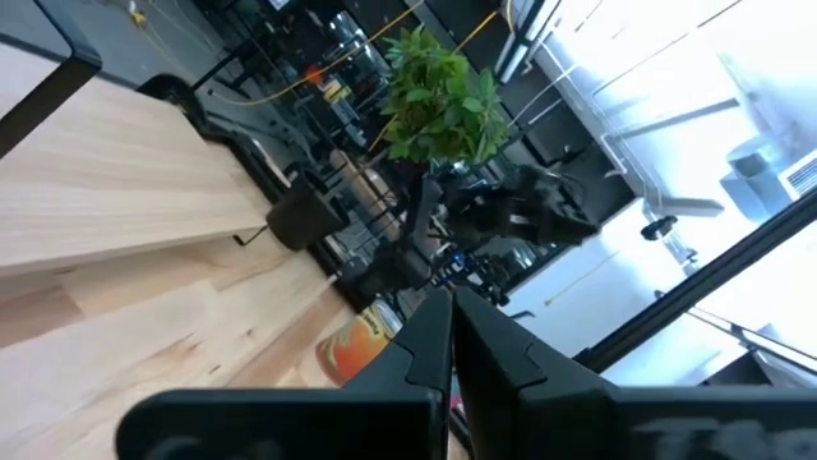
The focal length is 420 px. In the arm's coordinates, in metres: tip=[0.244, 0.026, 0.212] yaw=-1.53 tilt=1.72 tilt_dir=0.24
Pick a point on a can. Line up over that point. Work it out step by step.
Can: pixel (350, 349)
Spot straight below the gripper: below the picture
Offset right in the picture ≈ 0.076 m
Offset up in the picture ≈ 0.389 m
Picture right, in the arm's axes = (cos(yaw), sin(yaw)) = (cos(-1.53), sin(-1.53)) = (0.041, -0.999)
Picture up, in the arm's axes = (-sin(yaw), cos(yaw)) = (0.999, 0.041)
Move = offset right × picture right + offset up × picture up = 0.076 × (0.041, -0.999) + 0.389 × (0.999, 0.041) = (0.392, -0.060) m
New position = tip + move = (0.244, 0.026) + (0.392, -0.060) = (0.636, -0.034) m
Distance to move = √(0.392² + (-0.060)²) = 0.397 m
Already lined up (within 0.02 m)? 0.397 ≥ 0.02, so no
